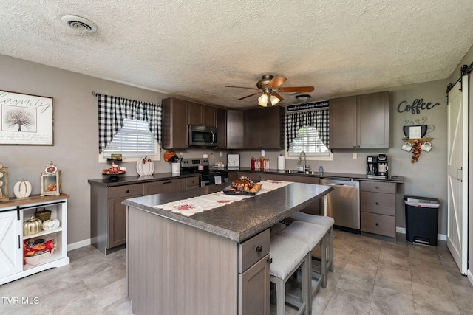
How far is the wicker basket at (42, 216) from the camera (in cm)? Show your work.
Opposite edges: (34, 215), (51, 215)
Real size ≈ 19.3 cm
Size in pixels = 51 − 34 = 17 px
Focal length ≈ 220 px
Distance from the camera = focal length × real size ÷ size in pixels = 220 × 19.3 ÷ 17 = 249.8 cm
